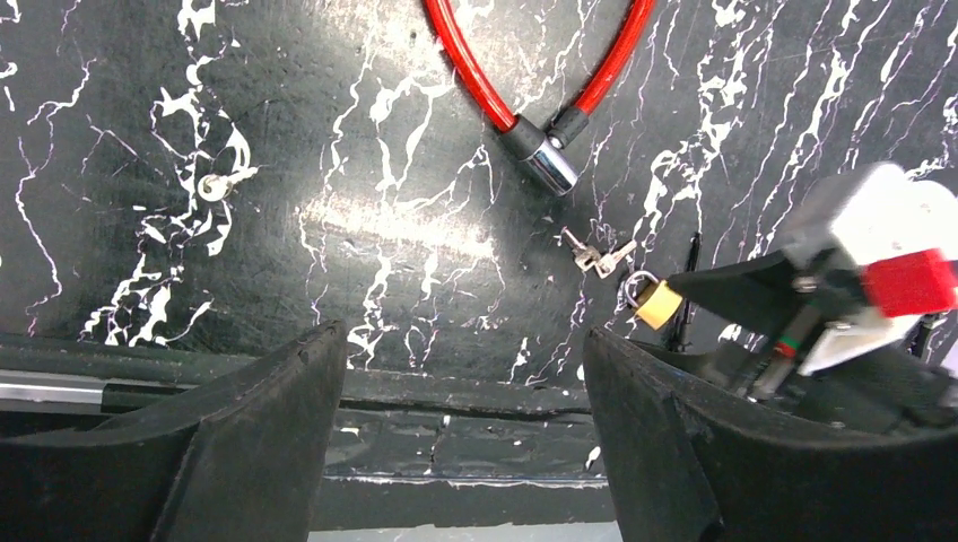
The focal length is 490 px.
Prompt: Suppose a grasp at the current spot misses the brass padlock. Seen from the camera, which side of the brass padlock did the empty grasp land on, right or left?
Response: Left

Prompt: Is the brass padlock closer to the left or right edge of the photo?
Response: Right

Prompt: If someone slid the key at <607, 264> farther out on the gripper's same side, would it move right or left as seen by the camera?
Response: Right

